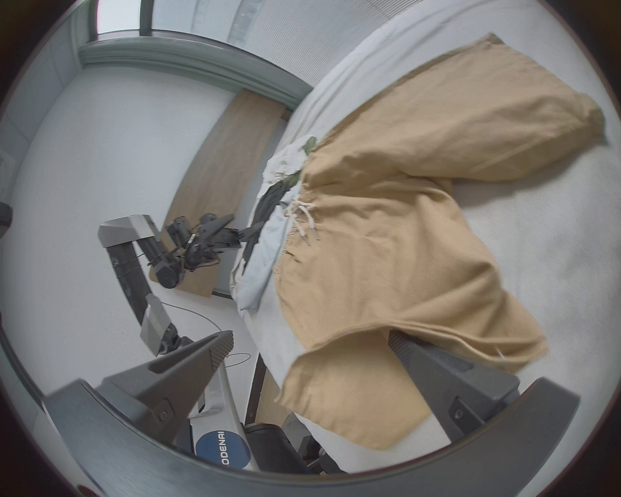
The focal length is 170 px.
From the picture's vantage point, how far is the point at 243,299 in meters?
0.449

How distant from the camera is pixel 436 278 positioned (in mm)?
93

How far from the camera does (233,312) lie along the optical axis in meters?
1.003

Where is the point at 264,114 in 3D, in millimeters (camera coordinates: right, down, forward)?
(-346, -1007, 1024)

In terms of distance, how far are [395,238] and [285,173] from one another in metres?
0.490

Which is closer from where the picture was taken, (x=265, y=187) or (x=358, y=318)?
(x=358, y=318)

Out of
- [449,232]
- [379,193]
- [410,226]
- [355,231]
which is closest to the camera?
[449,232]

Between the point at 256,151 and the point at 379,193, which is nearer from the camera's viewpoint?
the point at 379,193

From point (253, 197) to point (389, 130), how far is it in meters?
0.983

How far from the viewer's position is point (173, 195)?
0.810 m

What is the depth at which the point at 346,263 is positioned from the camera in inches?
8.13

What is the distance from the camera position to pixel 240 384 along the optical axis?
1.000 metres

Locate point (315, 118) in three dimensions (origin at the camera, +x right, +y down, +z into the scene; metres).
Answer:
(0.020, -0.486, 0.529)

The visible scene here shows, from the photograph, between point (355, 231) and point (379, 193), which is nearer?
point (379, 193)

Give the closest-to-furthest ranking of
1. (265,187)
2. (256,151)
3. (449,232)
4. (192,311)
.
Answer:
(449,232) → (265,187) → (192,311) → (256,151)

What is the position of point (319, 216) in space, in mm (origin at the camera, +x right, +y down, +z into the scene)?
(16, -58, 291)

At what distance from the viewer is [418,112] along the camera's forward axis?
0.146 m

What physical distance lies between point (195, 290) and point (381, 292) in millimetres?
1010

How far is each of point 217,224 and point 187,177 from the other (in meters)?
0.857

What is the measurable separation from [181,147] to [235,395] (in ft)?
5.980

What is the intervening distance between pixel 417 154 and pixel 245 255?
0.574 m

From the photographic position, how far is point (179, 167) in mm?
824

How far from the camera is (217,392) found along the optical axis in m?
0.252
